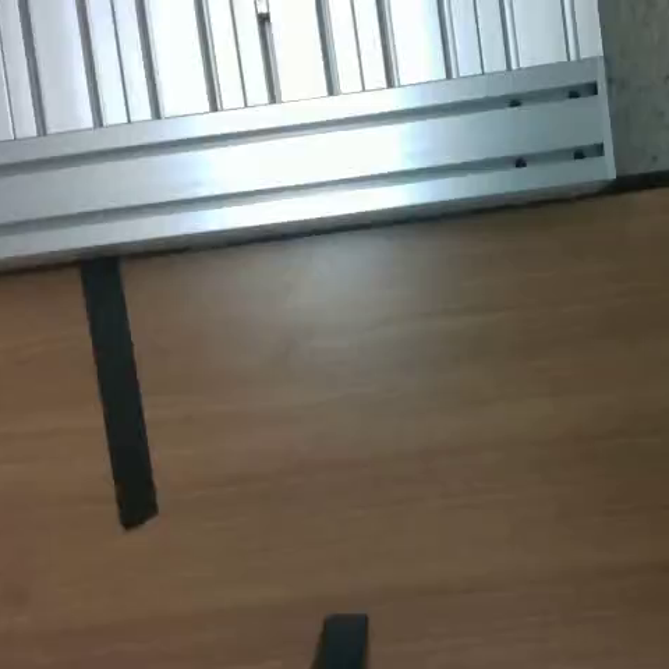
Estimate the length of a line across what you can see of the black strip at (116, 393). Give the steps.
Physical size ≈ 2.4 cm
Endpoints: (100, 396), (140, 390)
Apparent size = √((140 - 100)² + (396 - 390)²) = 40 px
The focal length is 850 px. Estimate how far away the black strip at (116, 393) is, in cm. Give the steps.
Depth = focal length · physical size / apparent size = 850 · 2.4 / 40 = 51.0 cm
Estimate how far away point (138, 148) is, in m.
0.46
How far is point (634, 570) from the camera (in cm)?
49.7
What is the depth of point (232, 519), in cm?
50.6
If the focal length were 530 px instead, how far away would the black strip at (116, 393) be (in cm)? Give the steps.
Depth = focal length · physical size / apparent size = 530 · 2.4 / 40 = 31.8 cm
